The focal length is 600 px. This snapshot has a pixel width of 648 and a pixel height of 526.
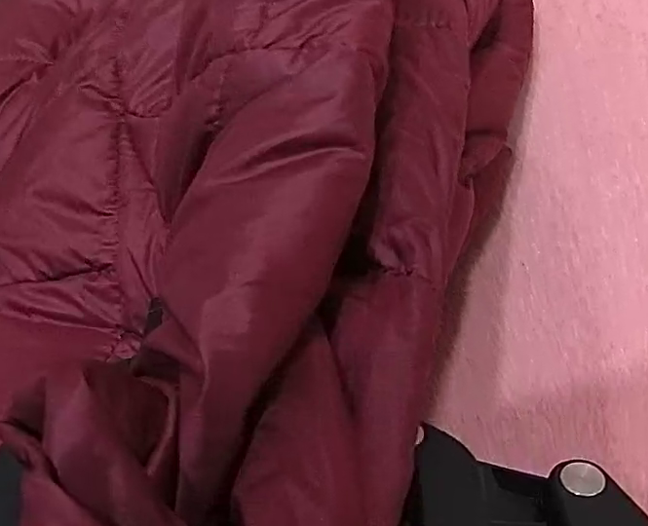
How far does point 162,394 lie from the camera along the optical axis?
3.42 inches

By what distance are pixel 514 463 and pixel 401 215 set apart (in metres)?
0.063

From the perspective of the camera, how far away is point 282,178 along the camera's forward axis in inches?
3.86

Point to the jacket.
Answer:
(225, 220)

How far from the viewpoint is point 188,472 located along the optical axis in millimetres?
81

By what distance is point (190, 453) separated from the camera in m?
0.082

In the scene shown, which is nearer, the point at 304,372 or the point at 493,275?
the point at 304,372

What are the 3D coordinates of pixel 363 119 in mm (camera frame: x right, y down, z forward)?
(7, -24, 99)

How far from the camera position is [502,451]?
12.8 cm

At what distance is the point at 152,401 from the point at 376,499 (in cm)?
3.5

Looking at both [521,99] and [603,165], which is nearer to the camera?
[603,165]

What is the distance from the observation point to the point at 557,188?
16.1cm

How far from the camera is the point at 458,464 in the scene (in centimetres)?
8.8

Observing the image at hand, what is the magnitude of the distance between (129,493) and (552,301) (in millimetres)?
108

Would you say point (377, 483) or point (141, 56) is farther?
point (141, 56)

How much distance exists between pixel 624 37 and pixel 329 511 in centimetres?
18.0

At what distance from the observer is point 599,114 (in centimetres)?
16.8

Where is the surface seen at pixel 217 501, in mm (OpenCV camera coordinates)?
(-14, 35, 82)
